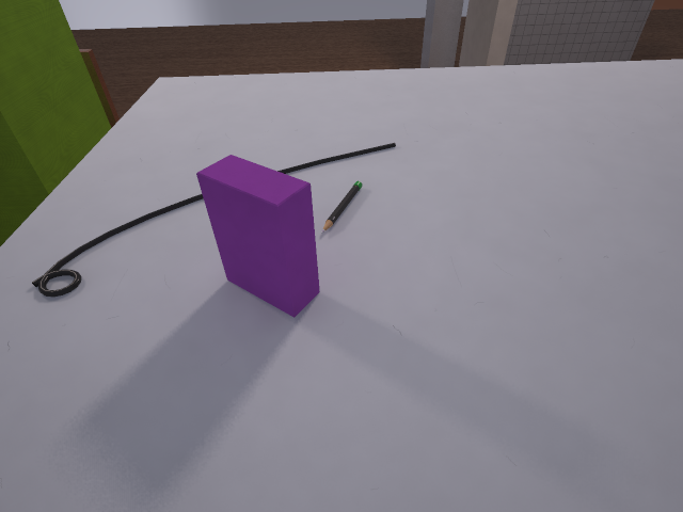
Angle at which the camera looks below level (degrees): 41
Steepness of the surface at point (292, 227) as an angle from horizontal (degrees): 90
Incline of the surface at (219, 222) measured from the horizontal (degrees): 90
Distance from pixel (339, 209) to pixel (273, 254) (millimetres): 133
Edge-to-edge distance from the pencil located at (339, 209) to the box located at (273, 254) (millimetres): 56
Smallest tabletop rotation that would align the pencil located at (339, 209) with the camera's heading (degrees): 25
